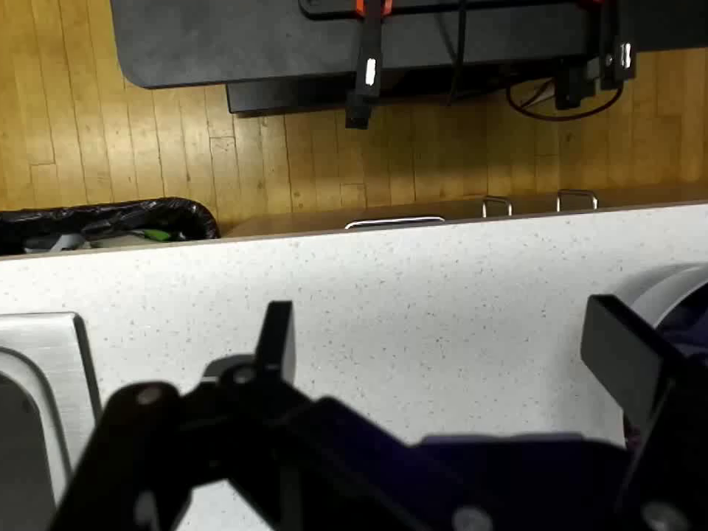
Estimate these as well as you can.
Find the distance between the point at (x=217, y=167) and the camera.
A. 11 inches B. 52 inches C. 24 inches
B. 52 inches
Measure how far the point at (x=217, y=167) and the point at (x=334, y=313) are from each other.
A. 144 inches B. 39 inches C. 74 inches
B. 39 inches
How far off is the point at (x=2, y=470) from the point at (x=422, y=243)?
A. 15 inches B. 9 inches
A. 15 inches
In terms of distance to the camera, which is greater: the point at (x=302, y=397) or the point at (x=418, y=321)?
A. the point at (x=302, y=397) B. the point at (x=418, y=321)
B. the point at (x=418, y=321)
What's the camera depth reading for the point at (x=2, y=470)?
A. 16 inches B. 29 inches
A. 16 inches
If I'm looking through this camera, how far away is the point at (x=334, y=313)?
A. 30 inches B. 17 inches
B. 17 inches
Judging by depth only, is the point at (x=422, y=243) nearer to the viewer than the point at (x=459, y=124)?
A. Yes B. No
A. Yes
